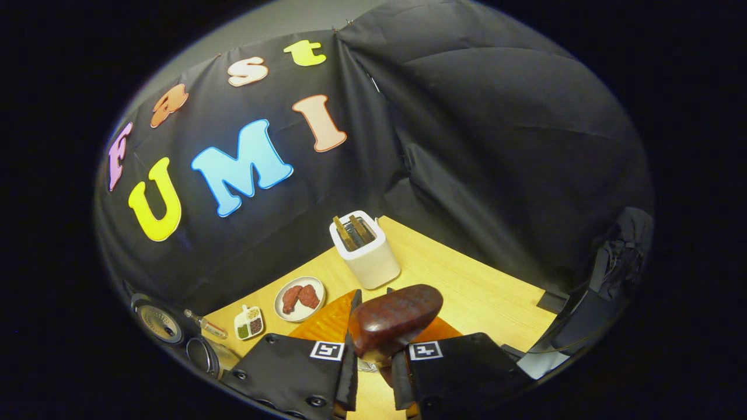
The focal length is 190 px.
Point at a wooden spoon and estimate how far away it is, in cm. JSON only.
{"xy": [397, 318], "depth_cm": 6.0}
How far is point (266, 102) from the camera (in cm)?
56.9
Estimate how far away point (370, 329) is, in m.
0.057
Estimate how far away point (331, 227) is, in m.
0.581
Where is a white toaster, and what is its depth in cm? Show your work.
Location: (367, 251)
Edge pixels: (343, 260), (386, 236)
Size in the image = sqrt((386 - 343)^2 + (260 - 236)^2) = 49 px
True size: about 12.1 cm
Distance = focal length * true size / size in the image = 190 * 12.1 / 49 = 46.9 cm
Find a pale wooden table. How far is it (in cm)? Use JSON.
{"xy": [478, 291], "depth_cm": 37.2}
